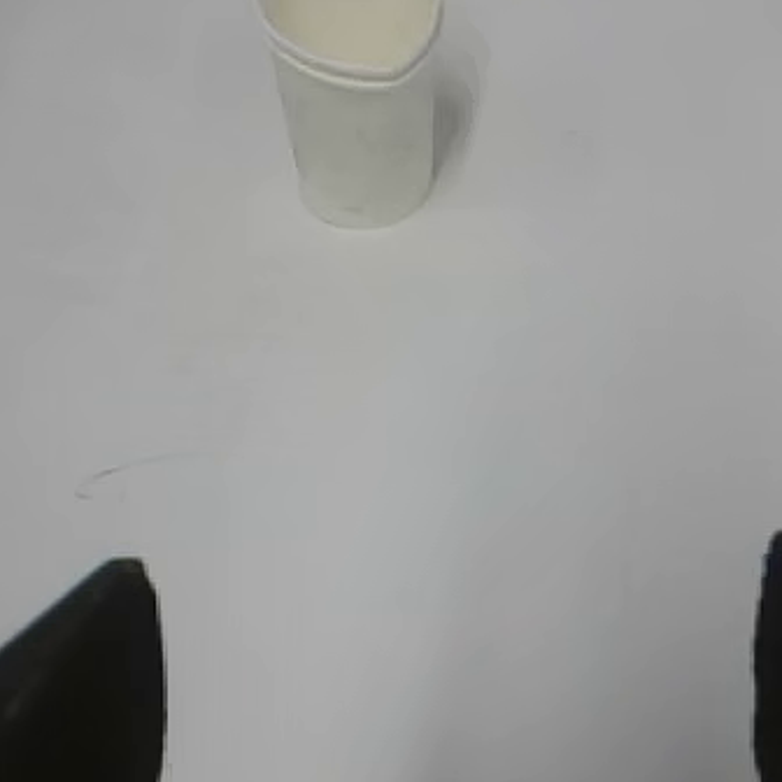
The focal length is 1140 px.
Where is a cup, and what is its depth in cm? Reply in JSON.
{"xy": [352, 80], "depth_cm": 38.1}
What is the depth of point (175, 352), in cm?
41.7
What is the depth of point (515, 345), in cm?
42.0
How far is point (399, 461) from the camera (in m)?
0.391
